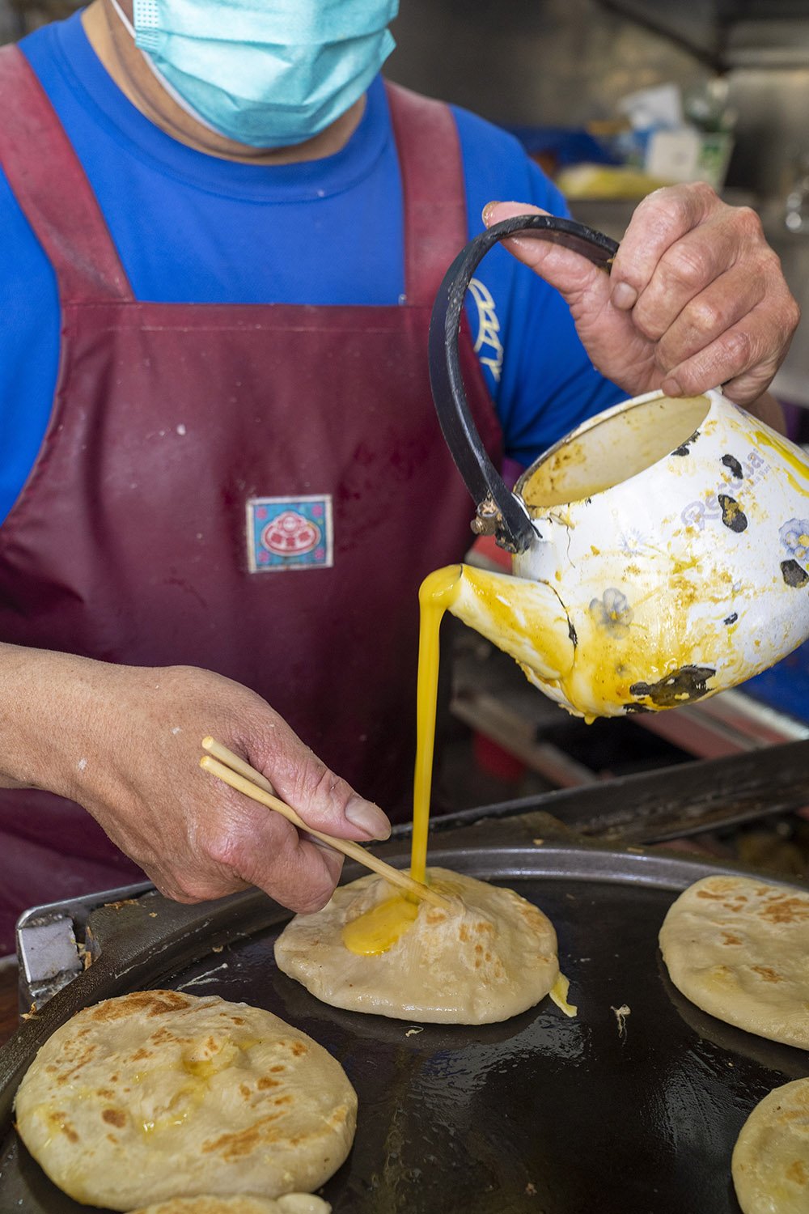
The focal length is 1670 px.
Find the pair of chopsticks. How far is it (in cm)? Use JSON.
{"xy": [267, 798], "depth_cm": 66.7}
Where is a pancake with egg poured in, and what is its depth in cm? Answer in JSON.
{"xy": [423, 951], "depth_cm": 75.2}
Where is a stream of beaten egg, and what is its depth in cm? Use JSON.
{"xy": [404, 907], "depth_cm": 77.2}
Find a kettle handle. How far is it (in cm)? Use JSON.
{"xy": [450, 378], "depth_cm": 65.8}
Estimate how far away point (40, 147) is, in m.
0.808
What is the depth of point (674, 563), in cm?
66.8
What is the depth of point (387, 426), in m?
0.888
